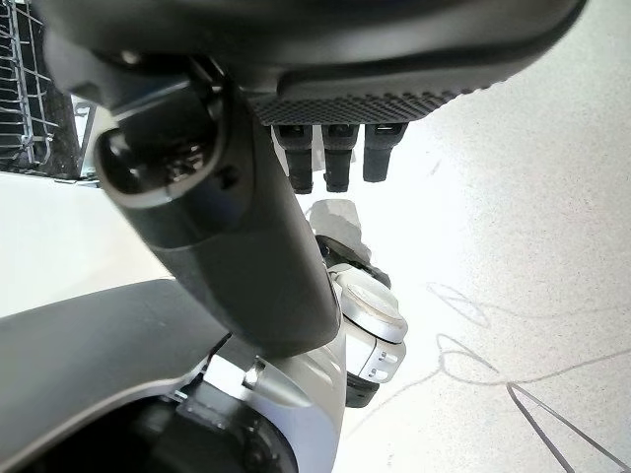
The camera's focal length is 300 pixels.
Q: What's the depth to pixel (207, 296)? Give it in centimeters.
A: 7.4 cm
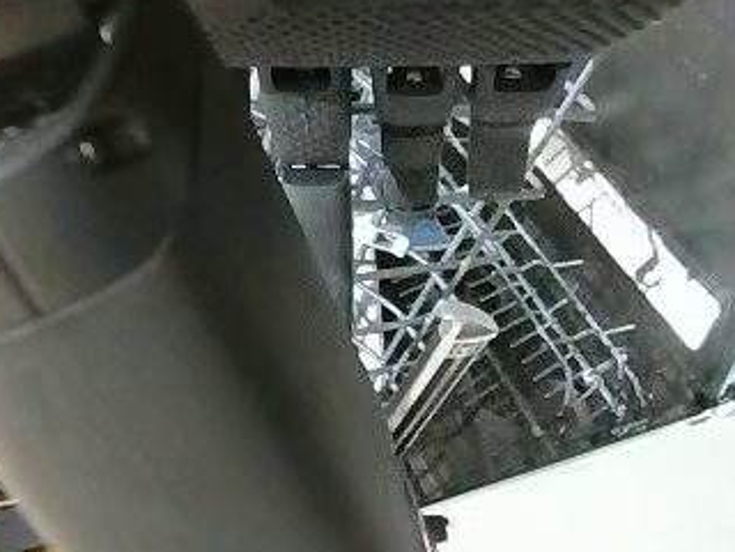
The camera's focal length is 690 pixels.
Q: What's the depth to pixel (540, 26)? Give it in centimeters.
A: 7.8 cm
